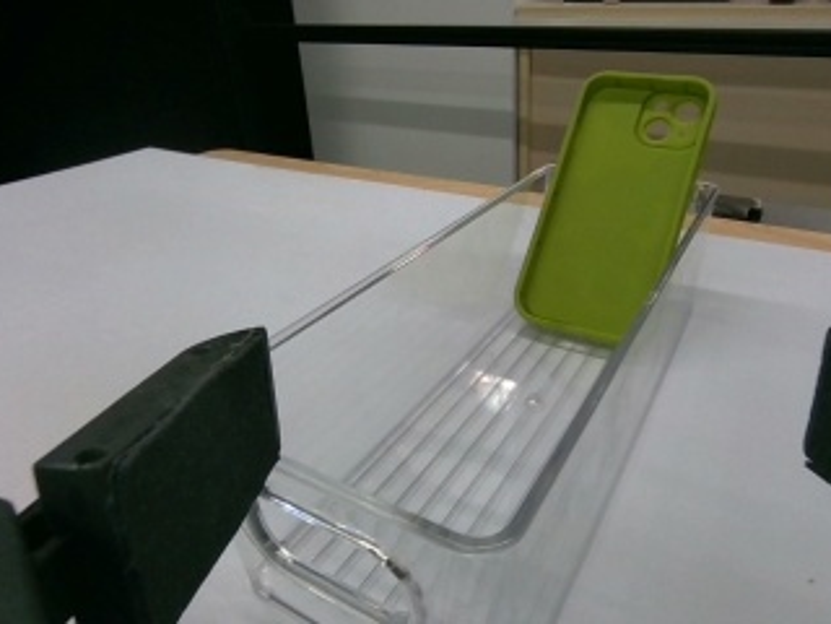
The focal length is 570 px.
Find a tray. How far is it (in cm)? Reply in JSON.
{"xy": [460, 414], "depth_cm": 24.7}
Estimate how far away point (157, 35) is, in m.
1.400
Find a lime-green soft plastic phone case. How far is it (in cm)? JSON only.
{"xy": [619, 198], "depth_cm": 30.7}
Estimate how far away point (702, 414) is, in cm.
24.6
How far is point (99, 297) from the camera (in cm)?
35.2
